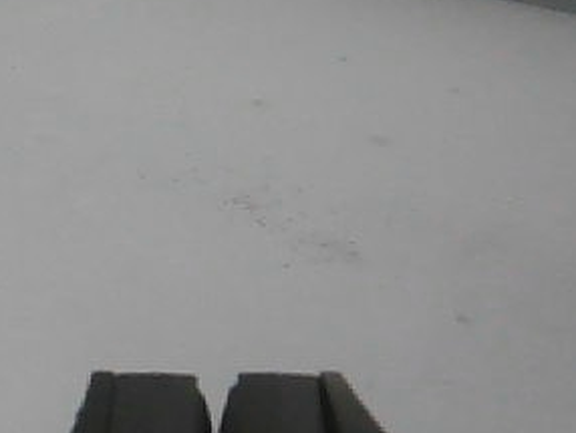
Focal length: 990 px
The z-distance from the camera to the spot at pixel (127, 276) is 182 centimetres.
The spot at pixel (282, 429) has a depth from the camera of 14 centimetres.
Between the spot at pixel (45, 214) and the spot at pixel (220, 121), the distance is 64 centimetres.
Relative to the camera, the spot at pixel (45, 139) sits at a depth of 231 centimetres.
